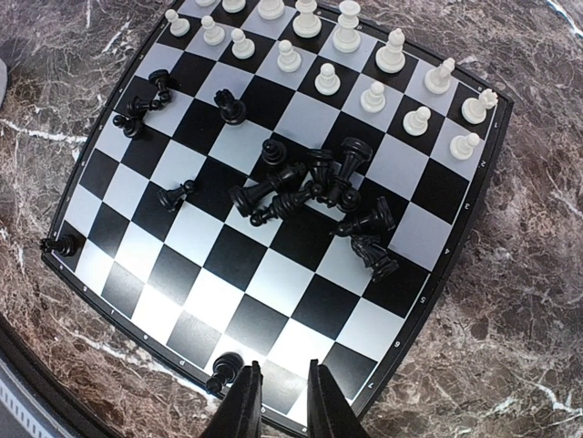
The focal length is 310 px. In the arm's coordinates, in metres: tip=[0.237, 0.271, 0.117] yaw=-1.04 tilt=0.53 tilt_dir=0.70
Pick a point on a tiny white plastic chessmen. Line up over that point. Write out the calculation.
Tiny white plastic chessmen: pixel (415, 122)
Spot straight below the gripper: (299, 317)
Error right in the picture: about 0.073 m
Error up in the picture: about 0.115 m
Picture right, in the arm's axes = (cos(yaw), sin(yaw)) = (cos(-1.04), sin(-1.04)) = (0.506, -0.862)
Picture up, in the arm's axes = (-sin(yaw), cos(yaw)) = (0.862, 0.506)
Move = error right * picture right + error up * picture up = 0.073 * (0.506, -0.862) + 0.115 * (0.862, 0.506) = (0.136, -0.005) m
Target = tip + move = (0.237, 0.271) + (0.136, -0.005) = (0.373, 0.266) m
Length of the move = sqrt(0.136^2 + (-0.005)^2) = 0.136 m
Already lined up (within 0.02 m)? 0.136 >= 0.02, so no
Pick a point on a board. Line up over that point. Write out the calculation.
Board: pixel (201, 285)
Spot straight below the gripper: (299, 317)
Error right in the picture: about -0.062 m
Error up in the picture: about 0.018 m
Picture right, in the arm's axes = (cos(yaw), sin(yaw)) = (cos(-1.04), sin(-1.04)) = (0.506, -0.862)
Picture up, in the arm's axes = (-sin(yaw), cos(yaw)) = (0.862, 0.506)
Move = error right * picture right + error up * picture up = -0.062 * (0.506, -0.862) + 0.018 * (0.862, 0.506) = (-0.016, 0.063) m
Target = tip + move = (0.237, 0.271) + (-0.016, 0.063) = (0.221, 0.334) m
Length of the move = sqrt((-0.016)^2 + 0.063^2) = 0.065 m
Already lined up (within 0.02 m)? 0.065 >= 0.02, so no
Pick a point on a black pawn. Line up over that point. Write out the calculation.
Black pawn: pixel (228, 367)
Spot straight below the gripper: (299, 317)
Error right in the picture: about -0.044 m
Error up in the picture: about -0.033 m
Picture right, in the arm's axes = (cos(yaw), sin(yaw)) = (cos(-1.04), sin(-1.04)) = (0.506, -0.862)
Picture up, in the arm's axes = (-sin(yaw), cos(yaw)) = (0.862, 0.506)
Move = error right * picture right + error up * picture up = -0.044 * (0.506, -0.862) + (-0.033) * (0.862, 0.506) = (-0.051, 0.021) m
Target = tip + move = (0.237, 0.271) + (-0.051, 0.021) = (0.186, 0.292) m
Length of the move = sqrt((-0.051)^2 + 0.021^2) = 0.055 m
Already lined up (within 0.02 m)? 0.055 >= 0.02, so no
